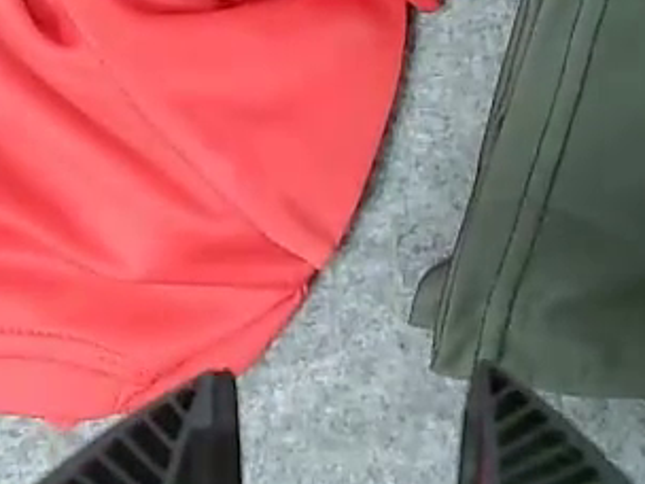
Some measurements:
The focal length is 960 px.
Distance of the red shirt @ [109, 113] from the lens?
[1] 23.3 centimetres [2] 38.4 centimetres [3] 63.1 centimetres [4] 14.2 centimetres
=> 1
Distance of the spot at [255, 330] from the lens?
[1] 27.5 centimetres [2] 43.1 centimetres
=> 1
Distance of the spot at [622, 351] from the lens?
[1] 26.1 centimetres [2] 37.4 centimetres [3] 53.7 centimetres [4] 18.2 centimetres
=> 1
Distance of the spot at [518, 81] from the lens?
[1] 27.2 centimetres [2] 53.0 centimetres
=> 1
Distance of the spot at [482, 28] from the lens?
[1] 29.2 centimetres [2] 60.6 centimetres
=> 1
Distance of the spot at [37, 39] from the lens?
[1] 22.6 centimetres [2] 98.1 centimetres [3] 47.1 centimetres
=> 1
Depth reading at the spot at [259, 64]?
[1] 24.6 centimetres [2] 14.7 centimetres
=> 1
